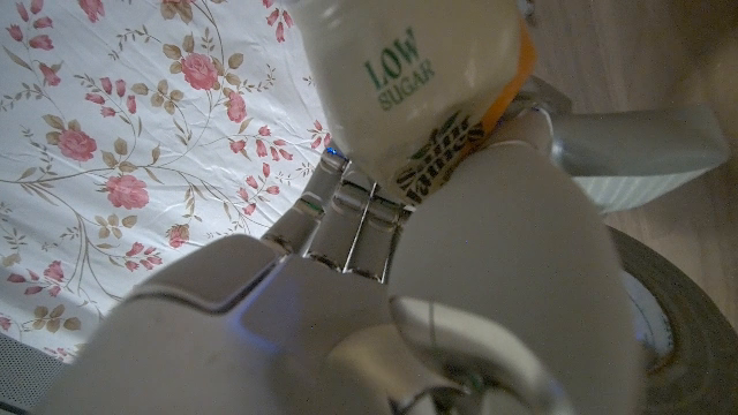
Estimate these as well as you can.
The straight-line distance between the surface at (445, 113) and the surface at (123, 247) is 612 millimeters.
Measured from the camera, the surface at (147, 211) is 450 millimeters away.
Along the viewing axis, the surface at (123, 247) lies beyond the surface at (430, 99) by 384 millimeters.
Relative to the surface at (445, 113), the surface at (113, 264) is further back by 385 millimeters.
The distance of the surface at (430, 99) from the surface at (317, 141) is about 410 millimeters.
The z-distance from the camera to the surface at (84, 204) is 430 millimeters.
